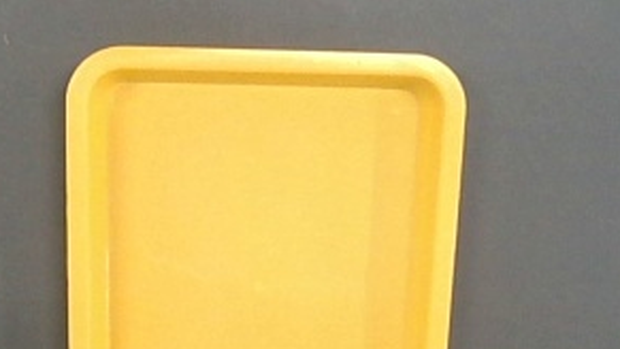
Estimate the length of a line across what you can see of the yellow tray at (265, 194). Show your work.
Real size ≈ 26.4 cm
Edge pixels: (69, 281), (450, 281)
Size in the image = 450 − 69 = 381 px
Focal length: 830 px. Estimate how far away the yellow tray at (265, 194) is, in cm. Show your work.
Depth = focal length × real size / size in the image = 830 × 26.4 / 381 = 57.5 cm
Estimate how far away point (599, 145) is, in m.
0.59
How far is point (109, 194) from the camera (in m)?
0.57
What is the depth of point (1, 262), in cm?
58.8
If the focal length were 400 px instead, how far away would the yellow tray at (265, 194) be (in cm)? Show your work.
Depth = focal length × real size / size in the image = 400 × 26.4 / 381 = 27.7 cm
